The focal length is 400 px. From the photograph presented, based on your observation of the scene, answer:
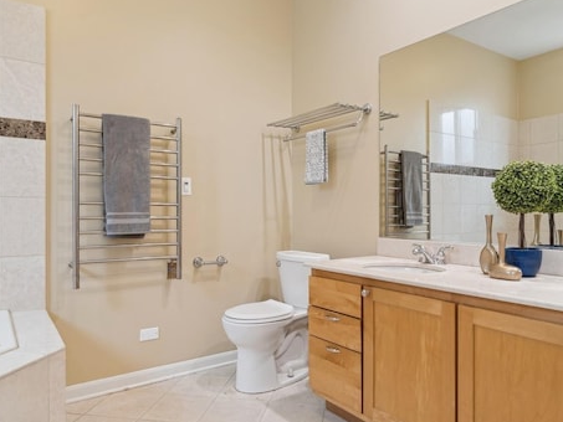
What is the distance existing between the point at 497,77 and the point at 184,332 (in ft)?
7.65

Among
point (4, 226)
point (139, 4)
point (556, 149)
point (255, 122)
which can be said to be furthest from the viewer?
point (255, 122)

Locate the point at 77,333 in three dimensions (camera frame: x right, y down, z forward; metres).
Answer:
(-1.16, 0.70, 2.31)

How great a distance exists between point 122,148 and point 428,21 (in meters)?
1.83

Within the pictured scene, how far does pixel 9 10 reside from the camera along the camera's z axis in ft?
6.98

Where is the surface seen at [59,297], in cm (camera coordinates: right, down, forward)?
(-124, 48, 226)

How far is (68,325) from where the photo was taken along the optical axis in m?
2.29

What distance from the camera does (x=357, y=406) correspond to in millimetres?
1799

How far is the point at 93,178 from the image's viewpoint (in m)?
2.37

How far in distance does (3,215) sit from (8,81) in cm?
69

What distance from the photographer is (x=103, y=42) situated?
2413 millimetres

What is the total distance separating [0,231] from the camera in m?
2.10

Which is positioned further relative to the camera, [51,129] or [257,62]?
[257,62]

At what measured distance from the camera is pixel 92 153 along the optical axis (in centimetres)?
237

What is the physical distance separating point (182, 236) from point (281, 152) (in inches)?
40.8

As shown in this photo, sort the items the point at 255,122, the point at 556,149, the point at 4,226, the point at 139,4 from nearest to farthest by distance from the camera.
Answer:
the point at 556,149 < the point at 4,226 < the point at 139,4 < the point at 255,122

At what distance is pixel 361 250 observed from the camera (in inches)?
102

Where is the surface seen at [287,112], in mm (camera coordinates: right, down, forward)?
(50, -775, 3200)

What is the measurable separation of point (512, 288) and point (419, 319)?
35cm

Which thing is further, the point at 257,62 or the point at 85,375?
the point at 257,62

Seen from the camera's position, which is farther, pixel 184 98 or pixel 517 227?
pixel 184 98

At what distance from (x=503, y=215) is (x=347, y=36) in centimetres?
156

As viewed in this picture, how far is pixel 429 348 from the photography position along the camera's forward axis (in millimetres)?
1506
